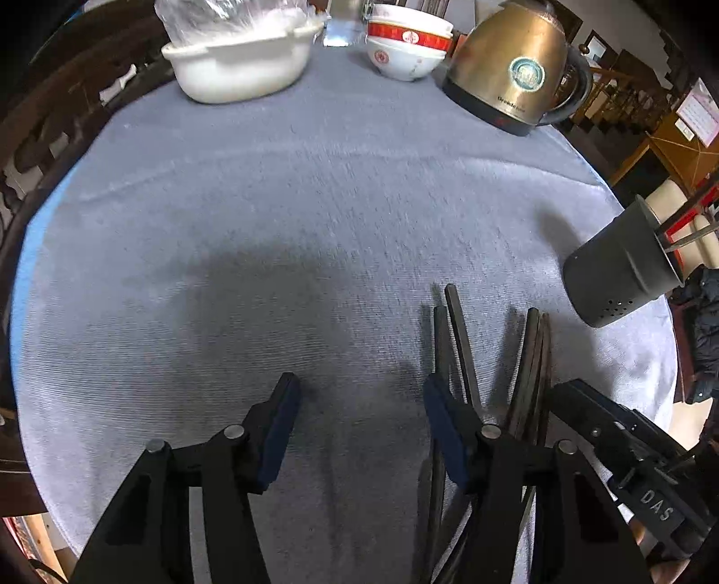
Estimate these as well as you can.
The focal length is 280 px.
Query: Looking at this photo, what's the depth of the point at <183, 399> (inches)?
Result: The point at <183, 399> sits 4.3in from the camera.
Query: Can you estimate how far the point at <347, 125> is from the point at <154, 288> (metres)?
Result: Measured point to point, the point at <154, 288> and the point at <347, 125> are 0.208m apart.
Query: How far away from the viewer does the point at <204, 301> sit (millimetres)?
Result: The distance between the lens and the point at <204, 301> is 131mm.
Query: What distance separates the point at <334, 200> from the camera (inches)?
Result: The camera is separated from the point at <334, 200> by 6.8in.
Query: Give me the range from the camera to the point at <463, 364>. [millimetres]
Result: From the lens, the point at <463, 364> is about 140mm away.
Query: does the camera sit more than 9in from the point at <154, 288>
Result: No
